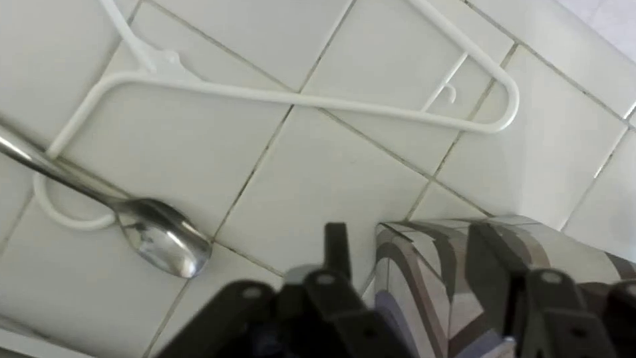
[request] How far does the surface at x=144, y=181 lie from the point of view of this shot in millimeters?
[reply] 317 mm
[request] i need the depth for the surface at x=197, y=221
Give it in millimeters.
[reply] 327 mm
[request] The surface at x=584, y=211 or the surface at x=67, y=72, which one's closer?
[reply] the surface at x=67, y=72
